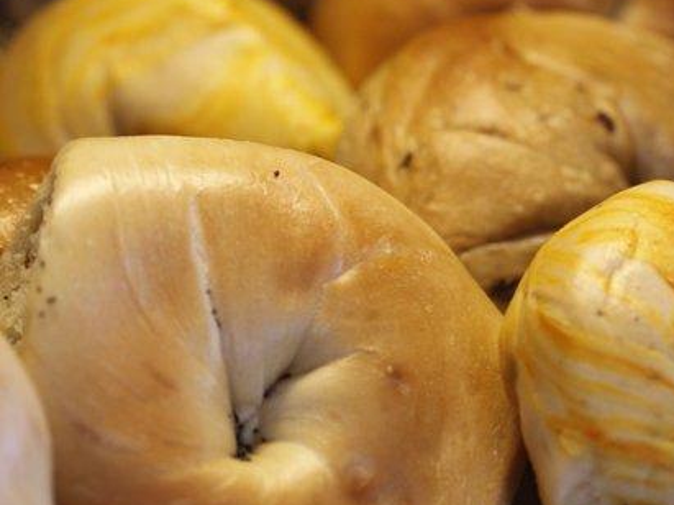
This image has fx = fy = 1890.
measured distance the bagel hole located at 253,425 to the bagel located at 548,130	12 centimetres
camera range to the bagel hole located at 253,425	38 centimetres
distance from camera to the bagel located at 548,130	45 centimetres
the surface at 136,389 to the surface at 560,54 straight line	17 centimetres
